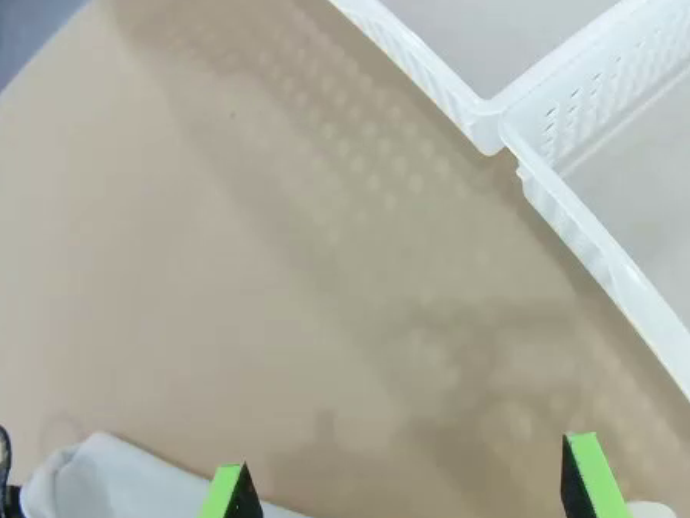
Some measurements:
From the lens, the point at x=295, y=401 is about 25 centimetres away.
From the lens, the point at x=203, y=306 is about 27 centimetres away.
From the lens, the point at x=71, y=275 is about 30 centimetres away.
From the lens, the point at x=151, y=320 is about 28 centimetres away.
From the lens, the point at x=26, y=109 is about 34 centimetres away.
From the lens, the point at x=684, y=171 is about 22 centimetres away.
